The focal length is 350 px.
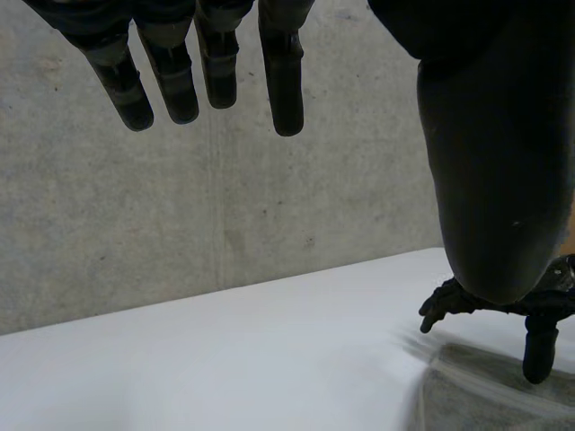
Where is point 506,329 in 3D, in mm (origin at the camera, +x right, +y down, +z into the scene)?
(340, 174, 546)

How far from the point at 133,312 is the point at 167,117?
0.351 m

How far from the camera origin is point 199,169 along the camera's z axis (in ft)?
2.164

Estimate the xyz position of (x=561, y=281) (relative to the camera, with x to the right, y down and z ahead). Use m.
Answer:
(0.282, 0.065, 0.361)

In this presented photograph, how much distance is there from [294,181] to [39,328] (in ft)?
1.734

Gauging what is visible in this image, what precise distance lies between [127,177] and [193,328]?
10.98 inches

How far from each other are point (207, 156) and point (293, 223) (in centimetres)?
23.5

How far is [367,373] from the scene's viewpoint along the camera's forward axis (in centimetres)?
43.6

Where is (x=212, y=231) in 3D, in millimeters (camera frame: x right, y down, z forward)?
(-148, 25, 690)

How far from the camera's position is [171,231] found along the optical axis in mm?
652

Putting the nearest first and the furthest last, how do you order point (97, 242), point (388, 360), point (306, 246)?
point (388, 360), point (97, 242), point (306, 246)

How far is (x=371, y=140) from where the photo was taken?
0.849 m

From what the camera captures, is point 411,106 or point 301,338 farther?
point 411,106

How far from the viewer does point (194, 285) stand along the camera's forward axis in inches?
27.12

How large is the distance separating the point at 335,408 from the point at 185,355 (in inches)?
8.72

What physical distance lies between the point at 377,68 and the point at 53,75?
65.4cm

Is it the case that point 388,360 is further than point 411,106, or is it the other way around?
point 411,106

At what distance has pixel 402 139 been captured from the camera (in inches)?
35.30

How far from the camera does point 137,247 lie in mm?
627

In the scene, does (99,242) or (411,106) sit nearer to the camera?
(99,242)

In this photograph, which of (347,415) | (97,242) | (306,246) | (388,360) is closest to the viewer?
(347,415)

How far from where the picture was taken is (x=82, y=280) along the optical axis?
0.591 metres

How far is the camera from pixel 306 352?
0.484 meters
